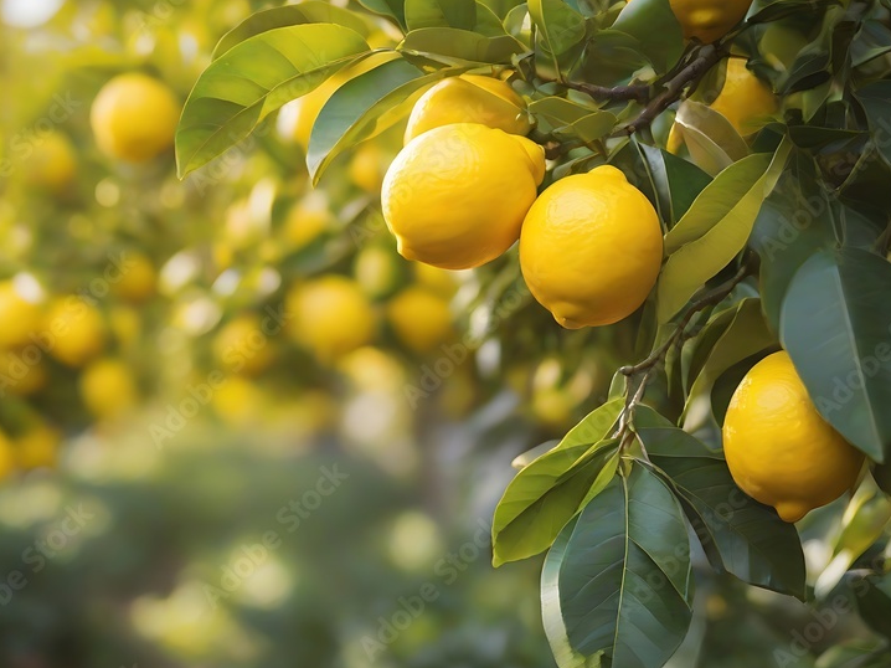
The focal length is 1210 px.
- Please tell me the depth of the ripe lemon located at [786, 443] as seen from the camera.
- 52.7 centimetres or so.
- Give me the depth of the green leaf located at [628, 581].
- It's about 53.1 centimetres away.
